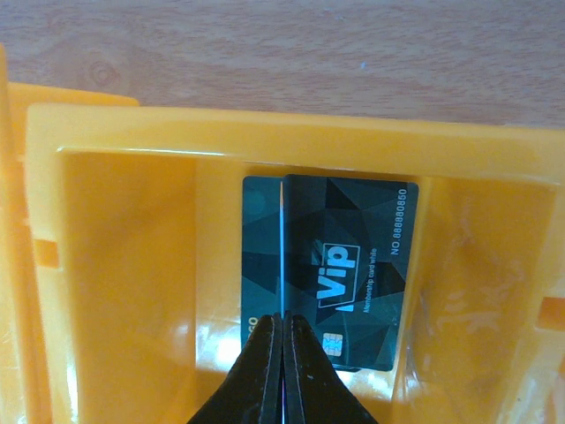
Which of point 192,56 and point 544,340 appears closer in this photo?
point 544,340

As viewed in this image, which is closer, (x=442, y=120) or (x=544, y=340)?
(x=544, y=340)

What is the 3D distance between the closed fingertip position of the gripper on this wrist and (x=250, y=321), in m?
0.073

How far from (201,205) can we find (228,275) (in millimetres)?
35

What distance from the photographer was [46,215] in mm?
77

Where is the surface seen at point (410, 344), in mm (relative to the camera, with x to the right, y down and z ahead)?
(58, 60, 154)

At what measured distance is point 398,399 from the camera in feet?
0.530

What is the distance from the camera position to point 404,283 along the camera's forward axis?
5.84 inches

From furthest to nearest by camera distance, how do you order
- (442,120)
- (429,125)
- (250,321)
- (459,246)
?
(250,321) > (442,120) > (459,246) > (429,125)

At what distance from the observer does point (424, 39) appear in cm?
13.3

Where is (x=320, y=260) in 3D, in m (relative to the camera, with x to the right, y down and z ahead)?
(0.018, 0.022, 0.151)

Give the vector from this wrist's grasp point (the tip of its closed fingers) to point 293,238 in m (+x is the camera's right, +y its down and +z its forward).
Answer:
(0.005, -0.021, 0.056)

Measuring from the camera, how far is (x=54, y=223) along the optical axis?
7.7cm

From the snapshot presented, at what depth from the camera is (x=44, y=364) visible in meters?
0.087

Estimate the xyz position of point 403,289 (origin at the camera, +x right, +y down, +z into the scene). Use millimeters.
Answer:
(53, 34, 149)

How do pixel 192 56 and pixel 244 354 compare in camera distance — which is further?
pixel 192 56

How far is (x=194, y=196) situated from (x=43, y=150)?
8.0 centimetres

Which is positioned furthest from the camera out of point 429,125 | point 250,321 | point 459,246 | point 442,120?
point 250,321

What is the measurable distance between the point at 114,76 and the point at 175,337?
118 mm

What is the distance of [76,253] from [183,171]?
56 millimetres

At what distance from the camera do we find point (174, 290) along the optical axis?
5.29 inches

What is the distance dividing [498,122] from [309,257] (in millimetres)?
93

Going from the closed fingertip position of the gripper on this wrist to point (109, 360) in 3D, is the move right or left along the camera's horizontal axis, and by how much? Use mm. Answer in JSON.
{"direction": "left", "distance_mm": 50}

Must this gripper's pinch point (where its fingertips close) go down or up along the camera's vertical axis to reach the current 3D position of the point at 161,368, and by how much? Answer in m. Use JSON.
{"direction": "down", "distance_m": 0.027}

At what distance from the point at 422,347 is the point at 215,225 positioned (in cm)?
10.2

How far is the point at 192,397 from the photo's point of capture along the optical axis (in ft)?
0.578

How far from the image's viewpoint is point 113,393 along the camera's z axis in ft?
0.342
